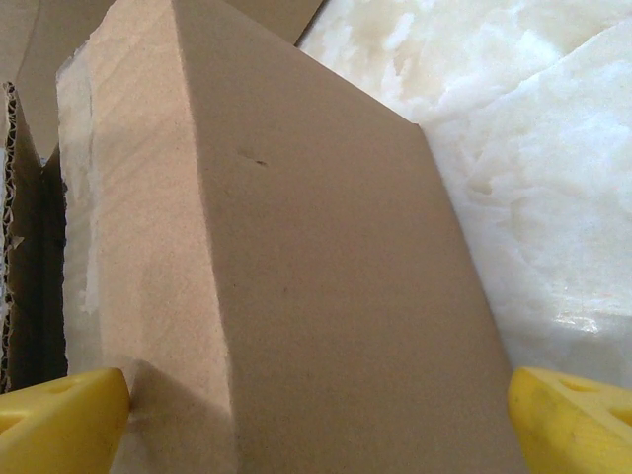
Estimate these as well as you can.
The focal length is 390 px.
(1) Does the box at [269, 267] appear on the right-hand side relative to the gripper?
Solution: nope
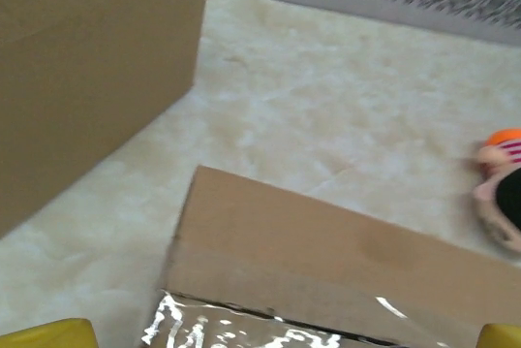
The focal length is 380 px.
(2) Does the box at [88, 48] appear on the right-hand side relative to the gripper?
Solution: nope
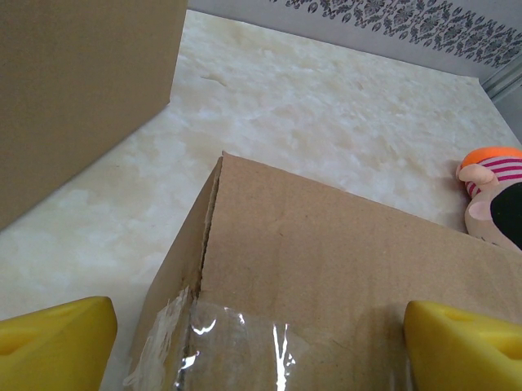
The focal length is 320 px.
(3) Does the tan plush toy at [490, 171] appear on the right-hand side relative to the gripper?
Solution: yep
